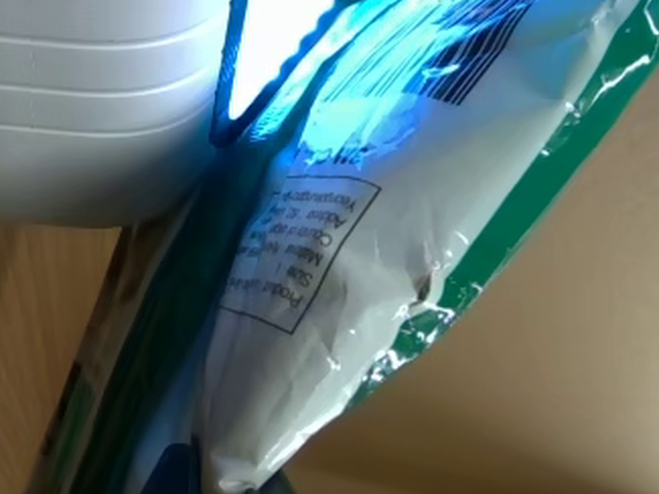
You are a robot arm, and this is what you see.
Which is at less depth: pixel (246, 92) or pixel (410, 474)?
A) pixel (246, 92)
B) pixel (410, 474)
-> A) pixel (246, 92)
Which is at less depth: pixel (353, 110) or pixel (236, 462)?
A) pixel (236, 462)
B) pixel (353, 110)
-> A) pixel (236, 462)
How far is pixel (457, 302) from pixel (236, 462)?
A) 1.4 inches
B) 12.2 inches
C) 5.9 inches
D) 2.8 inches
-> A) 1.4 inches
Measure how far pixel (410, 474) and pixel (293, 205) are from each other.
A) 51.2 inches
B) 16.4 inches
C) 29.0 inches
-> C) 29.0 inches
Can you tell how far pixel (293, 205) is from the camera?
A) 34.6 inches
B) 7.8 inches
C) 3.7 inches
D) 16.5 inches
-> C) 3.7 inches
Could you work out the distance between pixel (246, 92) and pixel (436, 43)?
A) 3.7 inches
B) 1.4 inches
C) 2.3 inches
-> B) 1.4 inches
